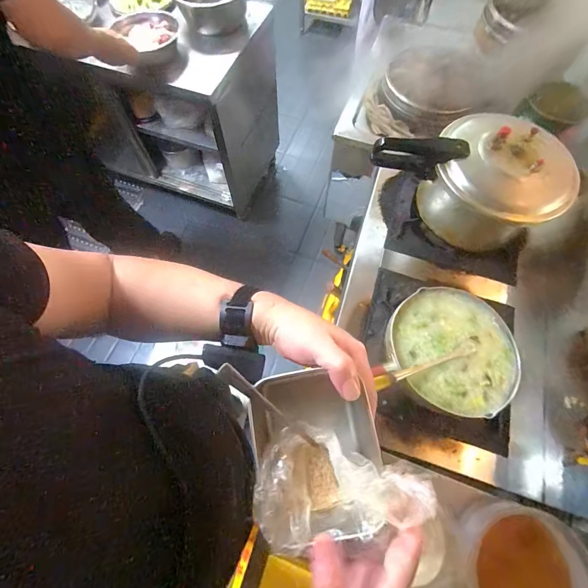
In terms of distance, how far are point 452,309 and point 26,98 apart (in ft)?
5.293

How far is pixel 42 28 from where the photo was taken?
0.643 m

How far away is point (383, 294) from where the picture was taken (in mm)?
708

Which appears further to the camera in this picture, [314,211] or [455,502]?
[314,211]

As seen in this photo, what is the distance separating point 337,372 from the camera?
0.296 m

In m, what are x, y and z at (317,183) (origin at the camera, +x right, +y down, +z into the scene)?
(0.117, -0.551, 1.612)

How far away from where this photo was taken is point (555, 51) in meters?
0.793

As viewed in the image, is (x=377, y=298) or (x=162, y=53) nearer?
(x=377, y=298)

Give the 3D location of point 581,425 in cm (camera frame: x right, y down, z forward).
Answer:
(47.3, 21.4, 58.3)

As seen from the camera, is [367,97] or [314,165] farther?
[314,165]

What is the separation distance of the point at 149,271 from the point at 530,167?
658 millimetres

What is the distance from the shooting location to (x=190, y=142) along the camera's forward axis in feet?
4.170

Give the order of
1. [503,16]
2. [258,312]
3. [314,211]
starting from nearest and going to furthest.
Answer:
1. [258,312]
2. [503,16]
3. [314,211]

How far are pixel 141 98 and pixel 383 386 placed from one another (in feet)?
4.091

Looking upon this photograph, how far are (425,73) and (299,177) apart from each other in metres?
0.865

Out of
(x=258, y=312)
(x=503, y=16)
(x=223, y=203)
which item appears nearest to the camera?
(x=258, y=312)

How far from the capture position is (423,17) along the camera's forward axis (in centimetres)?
114.4

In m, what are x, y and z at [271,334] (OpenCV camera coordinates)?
(-0.024, 0.042, 0.357)

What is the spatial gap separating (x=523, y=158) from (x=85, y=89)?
1.374 meters

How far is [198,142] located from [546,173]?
1.136 meters

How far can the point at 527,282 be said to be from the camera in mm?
812

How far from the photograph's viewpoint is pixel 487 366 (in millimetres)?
594

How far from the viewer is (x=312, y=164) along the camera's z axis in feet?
5.328
